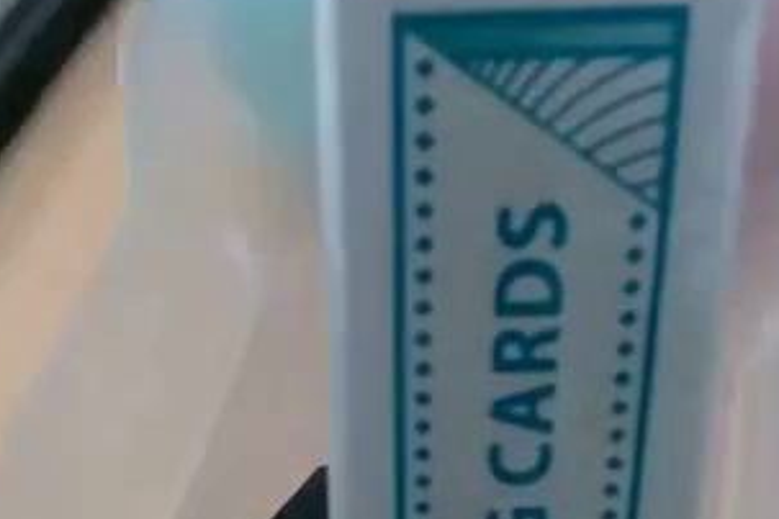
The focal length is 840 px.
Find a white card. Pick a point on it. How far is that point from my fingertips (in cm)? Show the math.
Where the fingertips would meet: at (412, 497), depth ≈ 11.0 cm
White card: at (538, 55), depth ≈ 5.0 cm
Ahead = object depth − fingertip depth = 5.0 − 11.0 = -6.0 cm
Right of the fingertips ≈ 0.2 cm
Down from the fingertips ≈ -3.7 cm
Total distance = √(ahead² + right² + down²) = √((-6.0)² + 0.2² + (-3.7)²) = 7.1 cm
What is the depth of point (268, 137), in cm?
21.8
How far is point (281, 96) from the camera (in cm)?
20.5
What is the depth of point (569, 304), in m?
0.055
